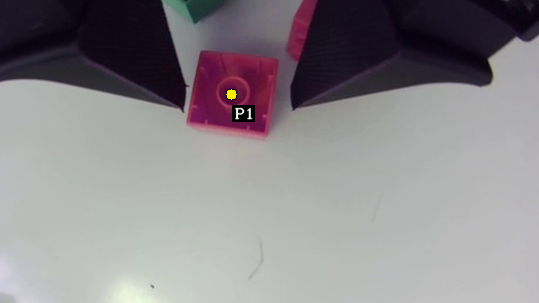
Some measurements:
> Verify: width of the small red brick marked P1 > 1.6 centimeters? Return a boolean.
True
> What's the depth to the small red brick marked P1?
10.1 centimeters.
